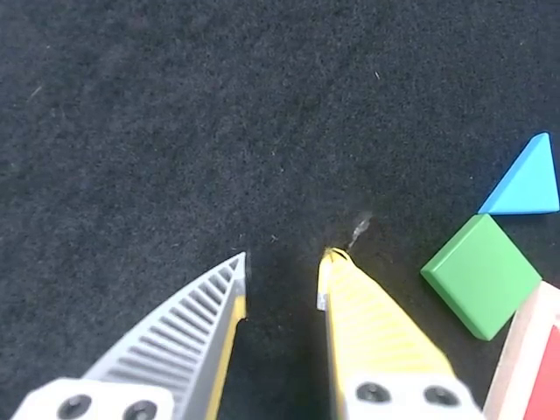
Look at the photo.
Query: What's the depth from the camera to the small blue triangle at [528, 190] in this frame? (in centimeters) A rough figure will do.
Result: 16 centimeters from the camera.
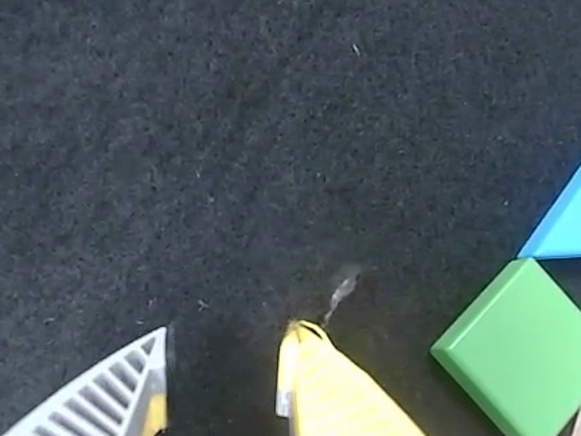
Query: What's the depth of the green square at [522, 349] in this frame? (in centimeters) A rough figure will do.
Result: 15 centimeters from the camera.
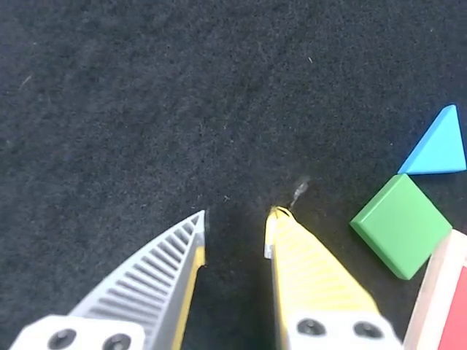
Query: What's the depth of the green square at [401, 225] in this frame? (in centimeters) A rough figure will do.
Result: 15 centimeters from the camera.
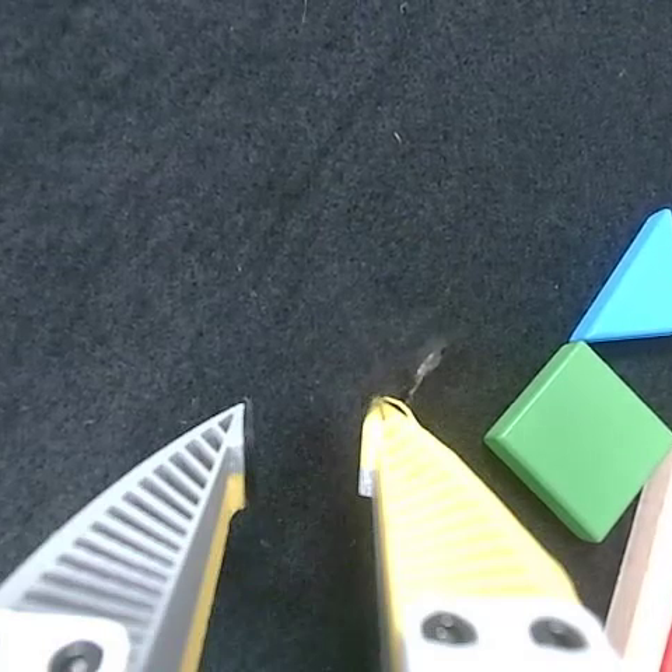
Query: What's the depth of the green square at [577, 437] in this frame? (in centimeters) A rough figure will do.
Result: 15 centimeters from the camera.
